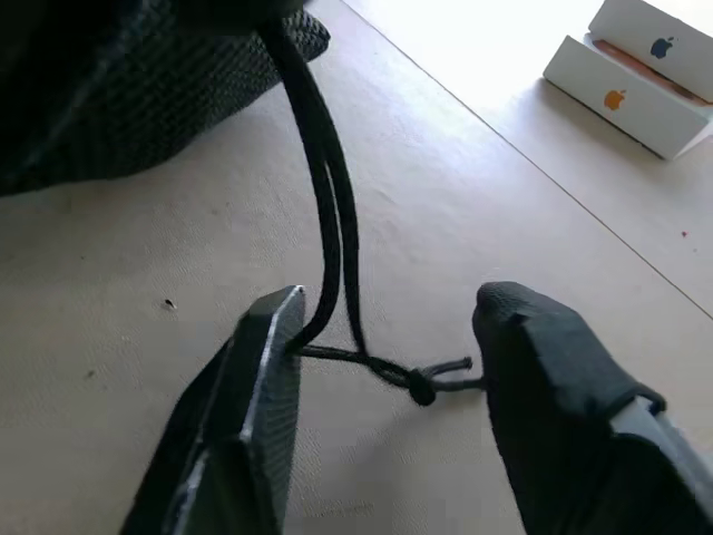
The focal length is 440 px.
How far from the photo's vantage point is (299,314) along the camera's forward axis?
100 millimetres

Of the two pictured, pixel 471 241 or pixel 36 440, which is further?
pixel 471 241

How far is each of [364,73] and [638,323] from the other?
0.506 feet

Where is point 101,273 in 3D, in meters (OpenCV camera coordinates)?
(-0.060, 0.001, 0.106)

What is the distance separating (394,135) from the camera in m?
0.179

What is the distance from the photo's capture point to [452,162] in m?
0.179

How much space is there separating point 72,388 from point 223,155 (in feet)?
0.271

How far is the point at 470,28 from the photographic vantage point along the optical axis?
0.925 ft

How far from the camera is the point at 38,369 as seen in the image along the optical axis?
0.292ft

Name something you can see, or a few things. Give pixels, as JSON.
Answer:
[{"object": "thin black cord", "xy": [334, 240]}]

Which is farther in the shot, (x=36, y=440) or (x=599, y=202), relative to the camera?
(x=599, y=202)

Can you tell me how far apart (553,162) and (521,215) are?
0.171 feet

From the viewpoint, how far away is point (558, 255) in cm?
15.8

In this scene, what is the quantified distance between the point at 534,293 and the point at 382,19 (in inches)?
8.63

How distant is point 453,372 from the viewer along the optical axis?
10.7 centimetres

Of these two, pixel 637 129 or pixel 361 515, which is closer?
pixel 361 515

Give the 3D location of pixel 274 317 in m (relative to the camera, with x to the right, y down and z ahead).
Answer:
(-0.014, 0.009, 0.084)

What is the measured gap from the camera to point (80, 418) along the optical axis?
8.5 centimetres
